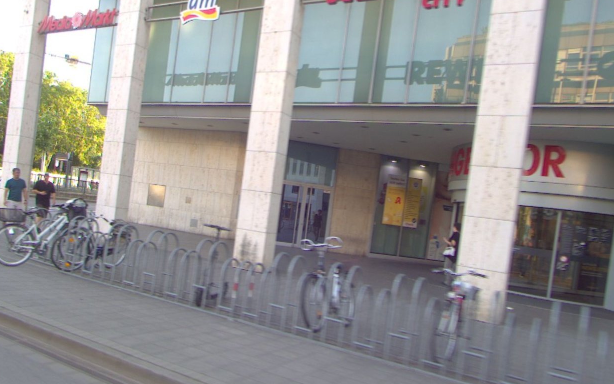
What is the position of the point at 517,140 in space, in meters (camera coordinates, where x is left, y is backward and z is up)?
(-3.74, -9.27, 0.88)

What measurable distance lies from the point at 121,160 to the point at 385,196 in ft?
45.7

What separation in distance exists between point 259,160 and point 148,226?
433 inches

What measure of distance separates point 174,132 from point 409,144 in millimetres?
9749

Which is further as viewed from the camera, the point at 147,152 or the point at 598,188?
the point at 147,152

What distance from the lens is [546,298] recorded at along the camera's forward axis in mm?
13931

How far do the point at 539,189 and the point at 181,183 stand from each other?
1324cm

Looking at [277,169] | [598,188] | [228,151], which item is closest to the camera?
[277,169]

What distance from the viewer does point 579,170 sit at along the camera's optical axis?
44.6 ft

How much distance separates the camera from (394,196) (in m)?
21.1

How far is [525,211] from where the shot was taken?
53.8ft

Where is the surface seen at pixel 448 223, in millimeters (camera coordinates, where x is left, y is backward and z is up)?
(-5992, -21722, -1320)

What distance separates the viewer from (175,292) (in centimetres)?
815

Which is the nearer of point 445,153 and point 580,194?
point 580,194

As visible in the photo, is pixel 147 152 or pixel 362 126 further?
pixel 147 152

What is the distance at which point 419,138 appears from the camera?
52.5 feet

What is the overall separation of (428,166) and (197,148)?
33.7 ft

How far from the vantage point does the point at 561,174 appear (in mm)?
13736

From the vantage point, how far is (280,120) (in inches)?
454

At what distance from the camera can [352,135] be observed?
55.8 feet

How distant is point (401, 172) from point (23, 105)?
16.2m

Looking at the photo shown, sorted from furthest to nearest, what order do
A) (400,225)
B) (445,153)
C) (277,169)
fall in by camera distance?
1. (400,225)
2. (445,153)
3. (277,169)

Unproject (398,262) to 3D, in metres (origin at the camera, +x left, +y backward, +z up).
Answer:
(-3.59, -19.83, -2.71)
